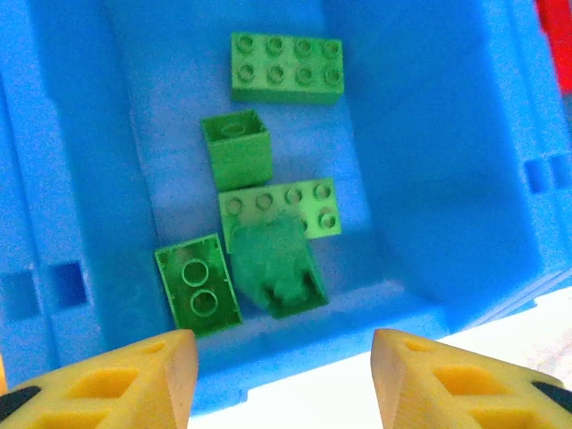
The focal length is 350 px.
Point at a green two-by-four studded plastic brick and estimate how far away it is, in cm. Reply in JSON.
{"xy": [277, 69], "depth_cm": 18.7}
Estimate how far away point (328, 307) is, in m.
0.193
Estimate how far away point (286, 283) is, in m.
0.161
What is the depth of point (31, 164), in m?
0.084
